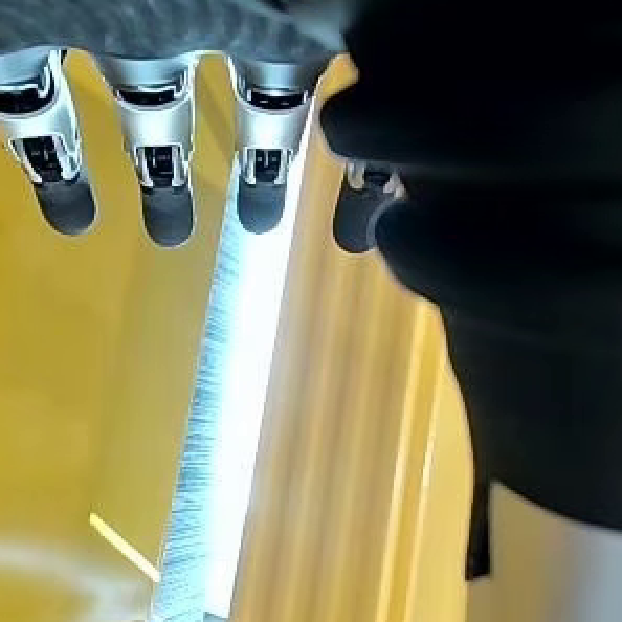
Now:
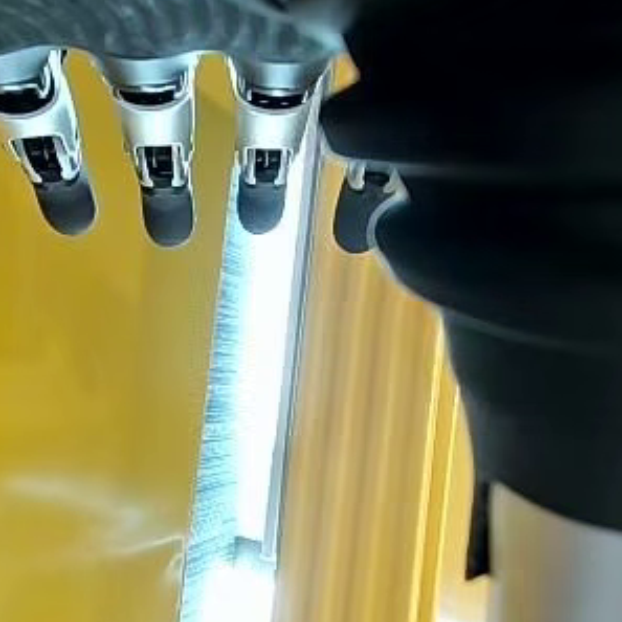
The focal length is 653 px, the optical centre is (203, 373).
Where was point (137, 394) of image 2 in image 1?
[106, 465]
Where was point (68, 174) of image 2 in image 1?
on the gripper
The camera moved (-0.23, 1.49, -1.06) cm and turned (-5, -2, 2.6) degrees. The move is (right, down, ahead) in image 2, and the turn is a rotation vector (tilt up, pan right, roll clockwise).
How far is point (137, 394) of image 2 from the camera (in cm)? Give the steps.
Match in image 1: (106, 465)
Lens distortion: small
Without the rotation = (106, 465) rotated by (5, 2, -2.6) degrees = (133, 411)
Parallax in y = 411 - 394 = 17 px
Pixels from centre = 411 - 373 = 38 px
Depth = (focal length · move down - pixels from centre · move ahead) / parallax = (653 · 1.49 - 38 · (-1.06)) / 17 = (972.97 - (-40.28)) / 17 = 1013.25 / 17 = 59.6 cm
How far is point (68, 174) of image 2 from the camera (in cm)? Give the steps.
Match in image 1: it moves with the camera, so can't triangulate
Depth by eye ≈ 15.6 cm
